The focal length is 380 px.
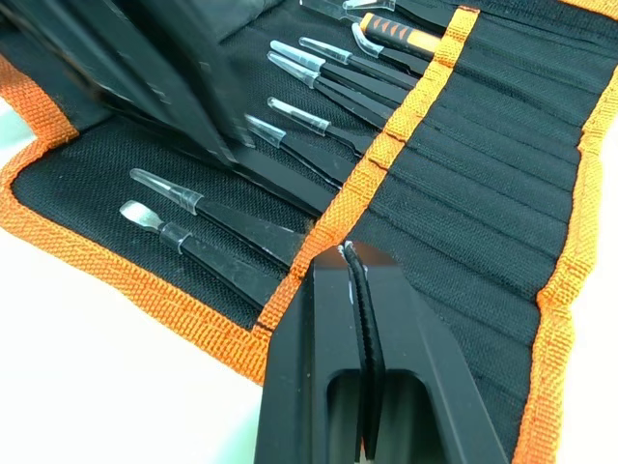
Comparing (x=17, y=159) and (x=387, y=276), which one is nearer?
(x=387, y=276)

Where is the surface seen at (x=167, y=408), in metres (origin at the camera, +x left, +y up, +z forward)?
(0.035, -0.044, 0.093)

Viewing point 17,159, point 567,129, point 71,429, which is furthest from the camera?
point 567,129

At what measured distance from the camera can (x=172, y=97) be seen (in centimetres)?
10.8

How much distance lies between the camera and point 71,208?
4.31 inches

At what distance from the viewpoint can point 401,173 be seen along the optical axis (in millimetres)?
129

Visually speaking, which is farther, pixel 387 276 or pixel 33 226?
pixel 33 226

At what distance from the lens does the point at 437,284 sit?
4.28 inches

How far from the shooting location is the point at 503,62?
0.541 feet

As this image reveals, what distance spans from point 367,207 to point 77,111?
0.099 metres

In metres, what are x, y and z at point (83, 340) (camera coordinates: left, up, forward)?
(0.060, -0.029, 0.100)

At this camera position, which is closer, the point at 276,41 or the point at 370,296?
the point at 370,296

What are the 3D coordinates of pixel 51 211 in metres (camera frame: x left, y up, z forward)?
(0.074, 0.005, 0.109)

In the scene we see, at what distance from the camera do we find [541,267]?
4.40 inches

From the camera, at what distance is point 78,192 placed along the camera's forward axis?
112 millimetres

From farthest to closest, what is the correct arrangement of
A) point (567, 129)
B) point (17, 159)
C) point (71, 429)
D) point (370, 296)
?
point (567, 129) > point (17, 159) > point (71, 429) > point (370, 296)

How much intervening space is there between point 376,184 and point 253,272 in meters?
0.051

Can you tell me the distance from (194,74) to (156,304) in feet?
0.208

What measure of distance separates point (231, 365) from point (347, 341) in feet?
0.159

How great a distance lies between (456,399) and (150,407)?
0.074 m

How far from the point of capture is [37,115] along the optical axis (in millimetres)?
117

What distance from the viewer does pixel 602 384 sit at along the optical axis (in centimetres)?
9.6

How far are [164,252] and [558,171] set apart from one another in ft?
0.444
